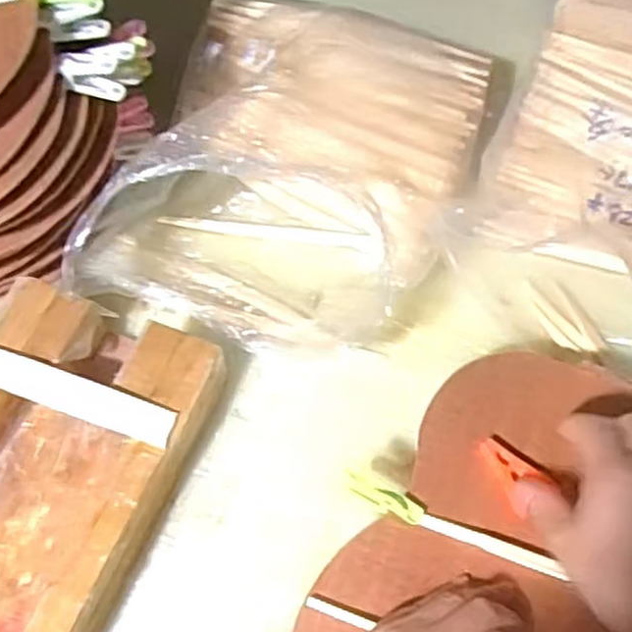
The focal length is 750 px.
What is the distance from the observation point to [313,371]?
0.603 meters

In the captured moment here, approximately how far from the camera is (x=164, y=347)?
0.551 meters

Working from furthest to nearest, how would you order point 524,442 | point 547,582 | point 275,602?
point 275,602 > point 524,442 > point 547,582

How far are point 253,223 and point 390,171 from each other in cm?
12.1

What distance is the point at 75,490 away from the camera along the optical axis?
54.2cm

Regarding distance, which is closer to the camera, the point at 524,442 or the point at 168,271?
the point at 524,442

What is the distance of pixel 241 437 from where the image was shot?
1.915ft

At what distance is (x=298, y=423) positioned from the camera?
0.600 meters

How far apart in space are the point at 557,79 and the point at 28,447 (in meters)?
0.512

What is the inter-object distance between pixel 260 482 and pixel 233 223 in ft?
0.736

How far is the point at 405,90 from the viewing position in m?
0.638

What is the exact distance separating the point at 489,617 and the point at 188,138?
1.145 feet

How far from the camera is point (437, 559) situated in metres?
0.475

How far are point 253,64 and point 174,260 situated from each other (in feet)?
0.551

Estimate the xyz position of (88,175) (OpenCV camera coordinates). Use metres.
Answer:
(-0.159, -0.096, 0.530)

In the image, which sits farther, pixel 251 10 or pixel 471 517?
pixel 251 10

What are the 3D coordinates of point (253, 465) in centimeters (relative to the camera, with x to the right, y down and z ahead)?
(-5.0, 11.9, 58.5)

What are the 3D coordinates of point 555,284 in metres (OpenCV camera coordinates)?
(0.197, -0.023, 0.654)

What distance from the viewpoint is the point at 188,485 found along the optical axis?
561 millimetres

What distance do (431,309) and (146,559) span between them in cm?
29.9

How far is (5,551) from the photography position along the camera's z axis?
51.9 cm

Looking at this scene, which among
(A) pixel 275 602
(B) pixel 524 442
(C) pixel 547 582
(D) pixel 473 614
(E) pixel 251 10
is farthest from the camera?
(E) pixel 251 10
